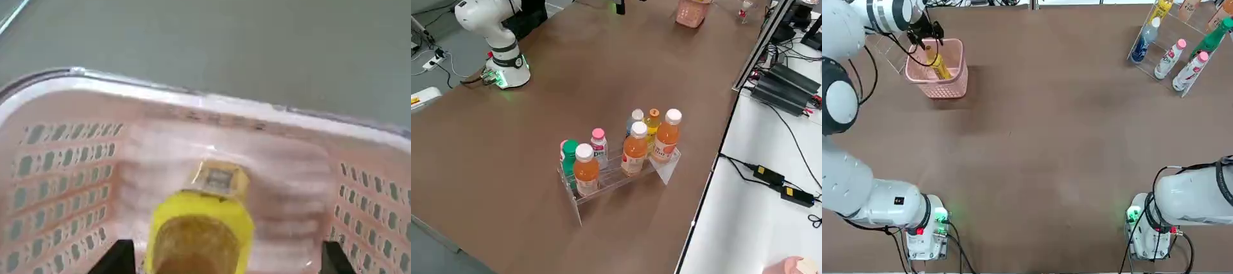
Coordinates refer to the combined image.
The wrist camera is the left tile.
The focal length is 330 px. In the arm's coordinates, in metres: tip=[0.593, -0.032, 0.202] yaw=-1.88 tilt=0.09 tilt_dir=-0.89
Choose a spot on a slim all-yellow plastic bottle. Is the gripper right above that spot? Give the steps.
Slim all-yellow plastic bottle: at (197, 251)
Where the gripper would land: (230, 232)
Gap right in the picture ~ -0.015 m
Gap up in the picture ~ -0.002 m
Picture right, in the arm's axes = (cos(yaw), sin(yaw)) = (cos(-1.88), sin(-1.88)) = (-0.304, -0.953)
Picture up, in the arm's axes = (-sin(yaw), cos(yaw)) = (0.953, -0.304)
Move = gap right * picture right + gap up * picture up = -0.015 * (-0.304, -0.953) + (-0.002) * (0.953, -0.304) = (0.003, 0.015) m
New position = tip + move = (0.593, -0.032) + (0.003, 0.015) = (0.596, -0.017) m
Length of the move = sqrt(0.003**2 + 0.015**2) = 0.015 m
Lined up (within 0.02 m)? 0.015 < 0.02, so yes
